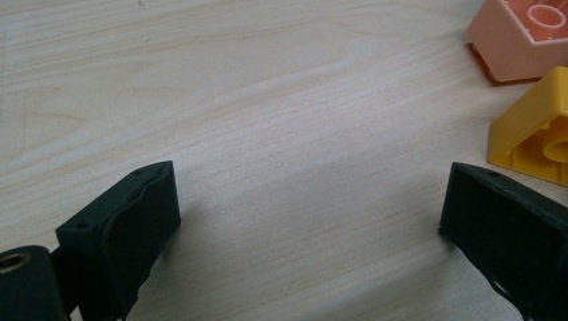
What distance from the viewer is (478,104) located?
119 millimetres

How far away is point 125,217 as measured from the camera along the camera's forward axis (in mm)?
64

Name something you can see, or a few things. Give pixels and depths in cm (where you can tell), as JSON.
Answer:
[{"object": "yellow block", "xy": [536, 134]}, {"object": "peach block", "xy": [519, 36], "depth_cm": 10.6}]

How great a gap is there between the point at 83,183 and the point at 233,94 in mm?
66

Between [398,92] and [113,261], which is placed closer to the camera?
[113,261]

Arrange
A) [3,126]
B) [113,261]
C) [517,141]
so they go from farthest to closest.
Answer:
[3,126]
[517,141]
[113,261]

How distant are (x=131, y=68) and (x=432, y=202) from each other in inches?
5.35

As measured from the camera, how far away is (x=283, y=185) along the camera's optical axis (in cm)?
10.4

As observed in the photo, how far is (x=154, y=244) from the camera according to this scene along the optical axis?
0.246 ft

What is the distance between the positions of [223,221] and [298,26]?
10.1cm

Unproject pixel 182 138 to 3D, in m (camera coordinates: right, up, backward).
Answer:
(-0.040, 0.009, -0.114)

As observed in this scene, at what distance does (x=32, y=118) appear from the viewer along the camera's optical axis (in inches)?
4.68

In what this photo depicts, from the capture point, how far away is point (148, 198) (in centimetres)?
7.2

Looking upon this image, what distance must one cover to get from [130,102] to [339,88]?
3.48 inches

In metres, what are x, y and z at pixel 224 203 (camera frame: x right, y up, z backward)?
(-0.021, -0.015, -0.102)

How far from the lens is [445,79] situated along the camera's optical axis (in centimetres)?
12.6

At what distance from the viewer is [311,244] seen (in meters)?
0.095
